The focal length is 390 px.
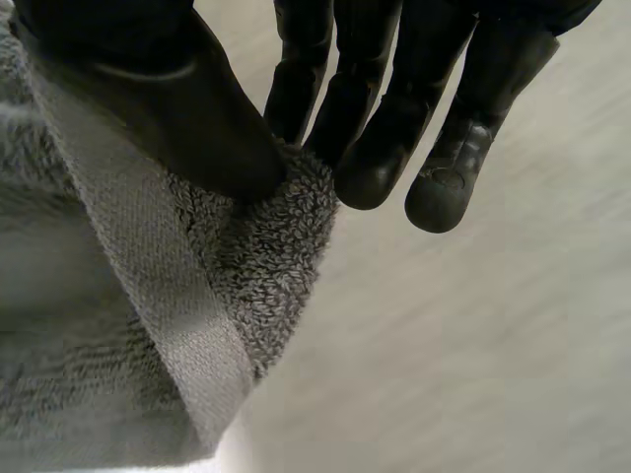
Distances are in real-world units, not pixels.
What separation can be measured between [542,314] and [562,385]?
90 millimetres

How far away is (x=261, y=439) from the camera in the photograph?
55.6 centimetres

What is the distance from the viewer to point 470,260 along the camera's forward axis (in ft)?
1.708

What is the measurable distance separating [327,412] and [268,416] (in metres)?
0.087

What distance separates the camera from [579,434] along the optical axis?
47.8 cm

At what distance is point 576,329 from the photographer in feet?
1.602

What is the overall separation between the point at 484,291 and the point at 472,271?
30 mm

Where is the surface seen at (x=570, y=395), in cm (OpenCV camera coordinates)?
(32.5, 20.4, 48.3)

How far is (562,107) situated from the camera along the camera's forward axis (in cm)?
51.3

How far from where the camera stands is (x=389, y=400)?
0.526 m

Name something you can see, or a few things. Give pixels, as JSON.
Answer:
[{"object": "towel", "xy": [119, 334]}]

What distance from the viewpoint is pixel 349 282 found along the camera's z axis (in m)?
0.551

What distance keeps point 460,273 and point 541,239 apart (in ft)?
0.366

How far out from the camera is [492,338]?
1.664 ft

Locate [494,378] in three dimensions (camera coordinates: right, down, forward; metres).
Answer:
(0.238, 0.190, 0.503)
